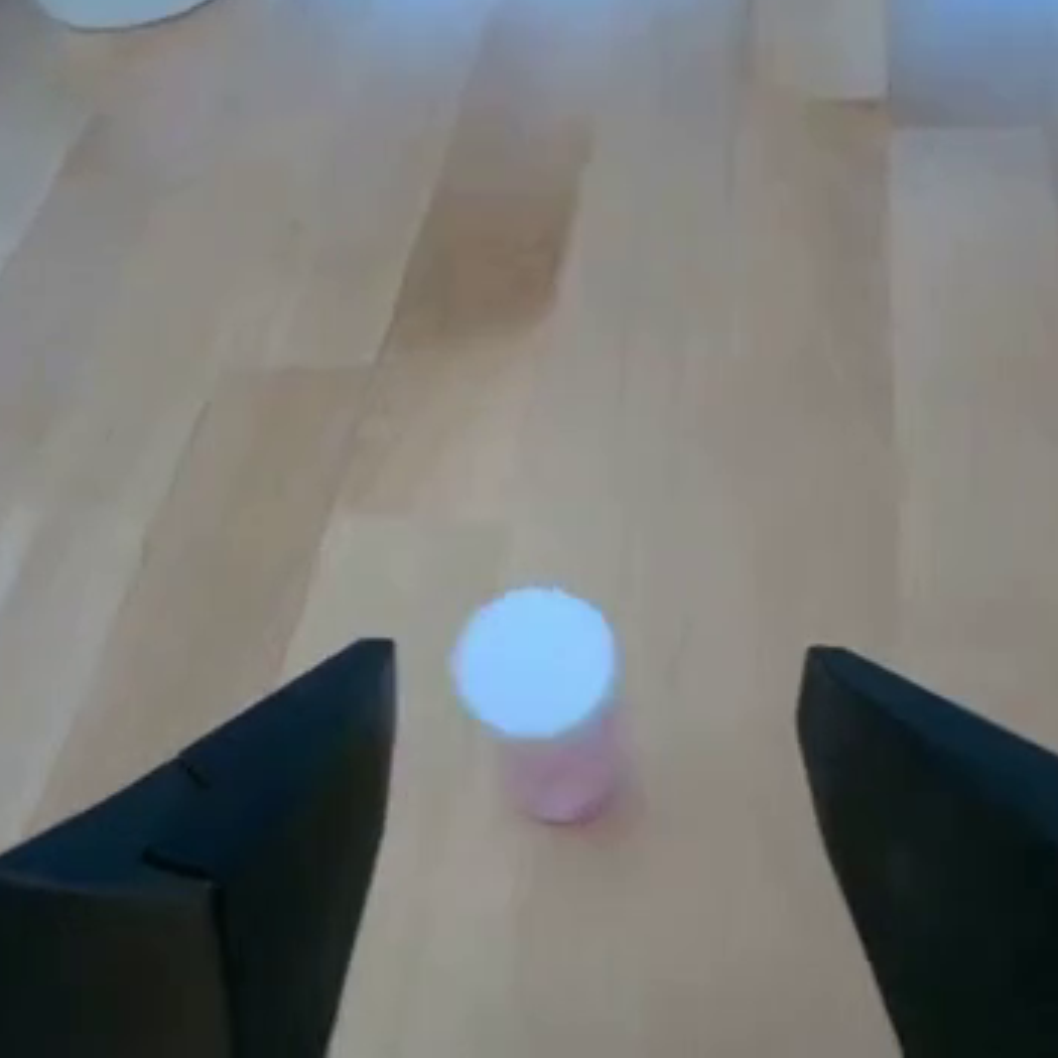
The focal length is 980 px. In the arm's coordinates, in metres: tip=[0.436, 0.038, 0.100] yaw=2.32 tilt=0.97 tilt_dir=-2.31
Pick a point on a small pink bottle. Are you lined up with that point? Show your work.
Small pink bottle: pixel (536, 660)
Going straight down, the gripper lands at: (626, 924)
Gap right in the picture ≈ -0.012 m
Gap up in the picture ≈ 0.027 m
Picture right, in the arm's axes = (cos(yaw), sin(yaw)) = (cos(2.32), sin(2.32)) = (-0.681, 0.732)
Picture up, in the arm's axes = (-sin(yaw), cos(yaw)) = (-0.732, -0.681)
Move = gap right · picture right + gap up · picture up = -0.012 · (-0.681, 0.732) + 0.027 · (-0.732, -0.681) = (-0.012, -0.027) m
New position = tip + move = (0.436, 0.038) + (-0.012, -0.027) = (0.424, 0.011) m
Distance to move = √((-0.012)² + (-0.027)²) = 0.030 m
Lined up (within 0.02 m)? 0.030 ≥ 0.02, so no
